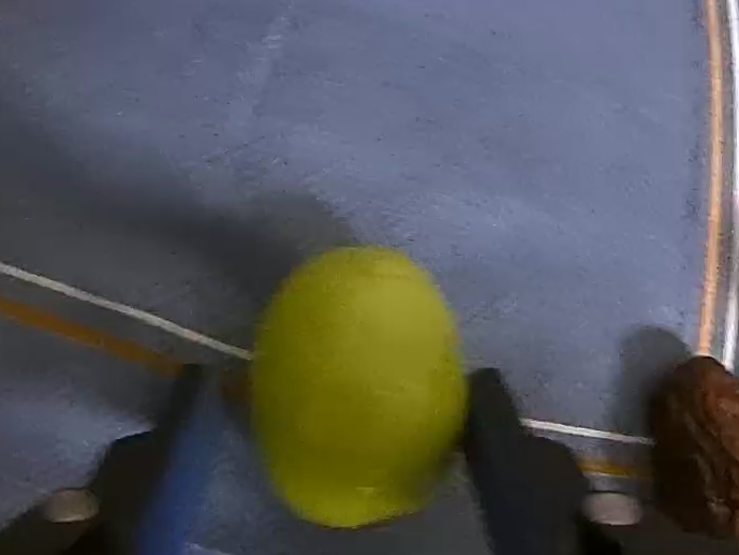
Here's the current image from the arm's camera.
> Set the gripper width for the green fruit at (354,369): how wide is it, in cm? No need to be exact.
About 4 centimetres
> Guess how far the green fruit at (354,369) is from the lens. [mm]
About 101 millimetres
